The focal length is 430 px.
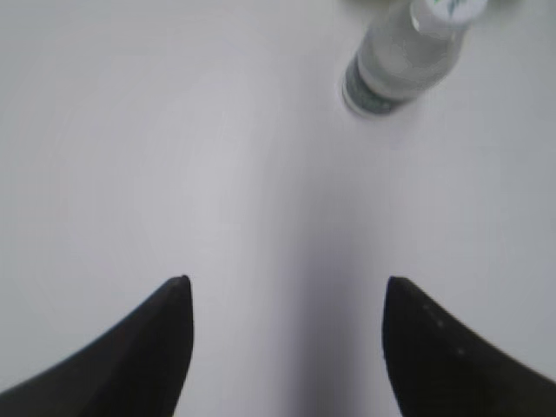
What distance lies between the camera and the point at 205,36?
14.39 inches

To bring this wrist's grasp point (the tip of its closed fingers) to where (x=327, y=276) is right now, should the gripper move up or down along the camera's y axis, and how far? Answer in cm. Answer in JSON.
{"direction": "down", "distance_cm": 3.9}

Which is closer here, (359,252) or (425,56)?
(425,56)

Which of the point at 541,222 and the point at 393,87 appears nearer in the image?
the point at 393,87

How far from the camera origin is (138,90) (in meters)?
0.364

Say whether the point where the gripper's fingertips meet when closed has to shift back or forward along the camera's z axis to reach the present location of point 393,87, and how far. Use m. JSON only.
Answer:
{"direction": "forward", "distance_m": 0.167}

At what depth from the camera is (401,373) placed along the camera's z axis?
0.344 ft

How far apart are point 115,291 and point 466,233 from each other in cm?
30.0

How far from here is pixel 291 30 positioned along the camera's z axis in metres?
0.367

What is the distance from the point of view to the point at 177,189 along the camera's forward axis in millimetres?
363

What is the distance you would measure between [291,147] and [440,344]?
29.0 cm

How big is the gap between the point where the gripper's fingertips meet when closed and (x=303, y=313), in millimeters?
252

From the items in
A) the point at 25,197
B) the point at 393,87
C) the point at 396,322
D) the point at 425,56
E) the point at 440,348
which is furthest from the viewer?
the point at 25,197

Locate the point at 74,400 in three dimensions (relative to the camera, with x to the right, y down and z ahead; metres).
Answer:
(-0.030, 0.031, 0.064)

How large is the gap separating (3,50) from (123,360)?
1.255ft

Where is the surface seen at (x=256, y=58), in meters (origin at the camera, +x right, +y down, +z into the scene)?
(-0.018, -0.115, 0.366)

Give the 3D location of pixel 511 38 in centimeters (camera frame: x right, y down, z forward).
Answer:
(19.9, -13.2, 36.9)

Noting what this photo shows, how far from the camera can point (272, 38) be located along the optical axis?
366 millimetres

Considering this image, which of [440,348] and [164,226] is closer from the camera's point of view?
[440,348]

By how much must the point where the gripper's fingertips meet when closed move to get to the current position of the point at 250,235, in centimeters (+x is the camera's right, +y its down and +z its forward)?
(-2.6, 0.5, 24.2)

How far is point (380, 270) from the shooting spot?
0.363 metres

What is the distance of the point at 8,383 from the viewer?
358 mm

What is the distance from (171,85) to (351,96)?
15.2cm

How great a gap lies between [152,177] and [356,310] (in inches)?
8.12

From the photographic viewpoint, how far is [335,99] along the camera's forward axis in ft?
1.200

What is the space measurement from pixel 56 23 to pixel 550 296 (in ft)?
1.565

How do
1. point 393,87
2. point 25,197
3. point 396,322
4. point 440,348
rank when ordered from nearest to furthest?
point 440,348 < point 396,322 < point 393,87 < point 25,197
